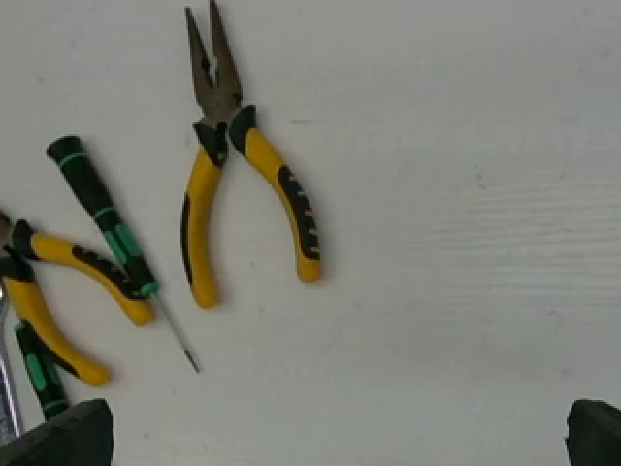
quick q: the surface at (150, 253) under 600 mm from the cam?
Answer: yes
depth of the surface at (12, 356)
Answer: 428 mm
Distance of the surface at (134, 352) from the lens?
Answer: 407 mm
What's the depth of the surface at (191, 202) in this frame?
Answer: 394 mm
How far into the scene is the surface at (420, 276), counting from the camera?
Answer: 368 mm
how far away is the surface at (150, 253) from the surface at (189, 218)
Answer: 36 mm
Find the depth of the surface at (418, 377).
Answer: 361 mm
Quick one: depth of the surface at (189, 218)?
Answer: 393 mm
